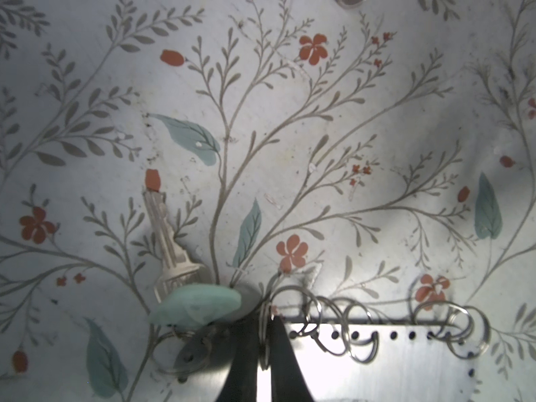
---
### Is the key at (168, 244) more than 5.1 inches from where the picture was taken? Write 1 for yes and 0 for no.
0

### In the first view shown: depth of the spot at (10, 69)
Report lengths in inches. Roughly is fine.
3 inches

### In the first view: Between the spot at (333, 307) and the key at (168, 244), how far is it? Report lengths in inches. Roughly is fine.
3 inches

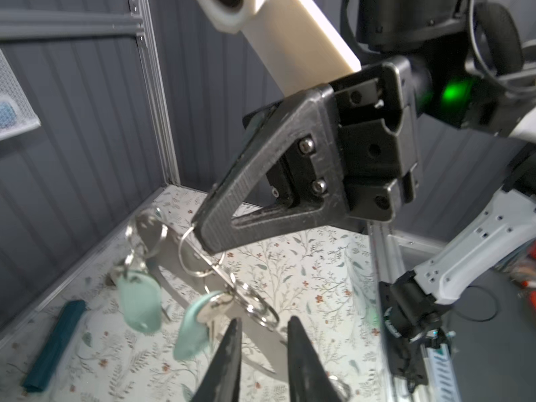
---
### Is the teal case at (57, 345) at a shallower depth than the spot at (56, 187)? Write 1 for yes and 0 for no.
1

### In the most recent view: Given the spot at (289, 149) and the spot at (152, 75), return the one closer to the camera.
the spot at (289, 149)

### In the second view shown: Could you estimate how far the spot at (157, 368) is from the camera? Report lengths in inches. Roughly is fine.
16 inches

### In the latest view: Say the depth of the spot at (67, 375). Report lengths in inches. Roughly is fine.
15 inches

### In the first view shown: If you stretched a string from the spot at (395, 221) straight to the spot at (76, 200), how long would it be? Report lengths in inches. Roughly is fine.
6 inches

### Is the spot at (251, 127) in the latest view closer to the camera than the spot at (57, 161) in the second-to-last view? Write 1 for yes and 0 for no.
0

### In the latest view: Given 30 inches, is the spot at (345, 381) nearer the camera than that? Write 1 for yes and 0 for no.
1

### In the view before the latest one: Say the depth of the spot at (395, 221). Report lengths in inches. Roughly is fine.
4 inches

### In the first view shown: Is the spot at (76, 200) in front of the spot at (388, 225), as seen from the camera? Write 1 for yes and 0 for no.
1

